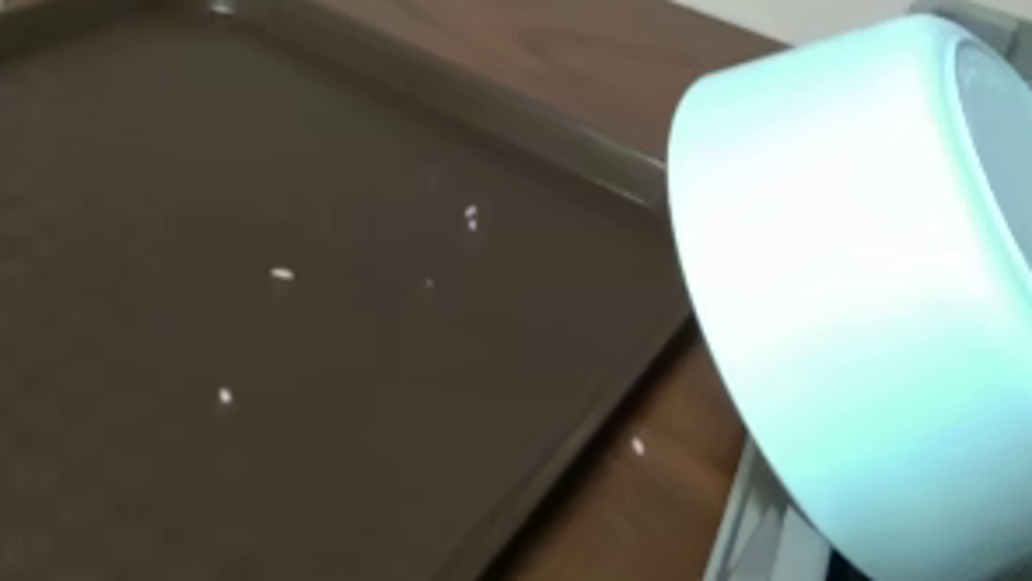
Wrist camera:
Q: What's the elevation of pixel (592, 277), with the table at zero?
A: Its height is 0.0 centimetres.
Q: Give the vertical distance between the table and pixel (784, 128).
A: Its height is 15.1 centimetres.
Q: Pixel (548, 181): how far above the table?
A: It's 0.0 centimetres up.
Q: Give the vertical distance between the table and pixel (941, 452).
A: It's 12.3 centimetres up.
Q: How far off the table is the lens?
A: It's 24.3 centimetres up.
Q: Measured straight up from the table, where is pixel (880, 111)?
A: It's 16.0 centimetres up.
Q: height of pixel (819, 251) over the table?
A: Its height is 14.3 centimetres.
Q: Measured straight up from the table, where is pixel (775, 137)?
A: It's 15.0 centimetres up.
